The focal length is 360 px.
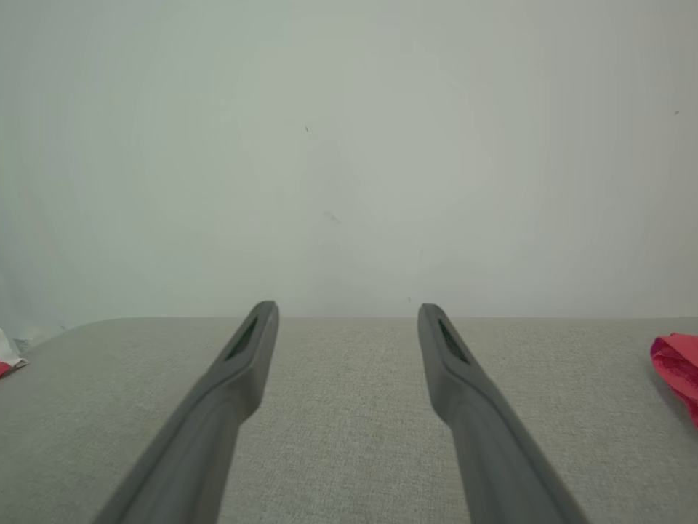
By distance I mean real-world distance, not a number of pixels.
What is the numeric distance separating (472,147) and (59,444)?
623mm

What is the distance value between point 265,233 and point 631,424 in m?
0.637

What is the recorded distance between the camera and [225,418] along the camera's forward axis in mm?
76

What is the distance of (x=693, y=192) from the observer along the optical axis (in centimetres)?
51.8

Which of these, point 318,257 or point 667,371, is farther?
point 318,257

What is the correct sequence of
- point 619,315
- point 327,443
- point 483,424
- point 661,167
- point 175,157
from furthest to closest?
point 175,157
point 619,315
point 661,167
point 327,443
point 483,424

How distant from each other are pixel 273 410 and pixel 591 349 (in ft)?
0.954

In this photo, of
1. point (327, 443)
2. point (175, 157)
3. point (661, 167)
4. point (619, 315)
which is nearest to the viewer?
point (327, 443)

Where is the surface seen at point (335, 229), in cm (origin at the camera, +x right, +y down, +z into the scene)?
(-2.6, -6.2, 68.8)

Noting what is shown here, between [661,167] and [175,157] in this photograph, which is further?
[175,157]

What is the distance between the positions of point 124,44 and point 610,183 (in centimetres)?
88.5

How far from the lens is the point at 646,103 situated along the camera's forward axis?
49.3 centimetres

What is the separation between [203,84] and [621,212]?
0.748 metres

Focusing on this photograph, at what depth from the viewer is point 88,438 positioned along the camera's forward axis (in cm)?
28.8

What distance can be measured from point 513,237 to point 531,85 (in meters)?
0.239

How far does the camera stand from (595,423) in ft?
0.788

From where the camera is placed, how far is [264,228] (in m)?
0.727

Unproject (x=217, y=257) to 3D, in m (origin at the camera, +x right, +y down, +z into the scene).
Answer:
(-0.290, -0.008, 0.784)

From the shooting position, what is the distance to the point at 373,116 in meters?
0.594

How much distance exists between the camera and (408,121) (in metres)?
0.583

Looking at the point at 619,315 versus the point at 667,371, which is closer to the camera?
the point at 667,371

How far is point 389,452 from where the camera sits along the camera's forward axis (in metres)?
0.238

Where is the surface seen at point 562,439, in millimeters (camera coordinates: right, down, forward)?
(141, 117, 231)
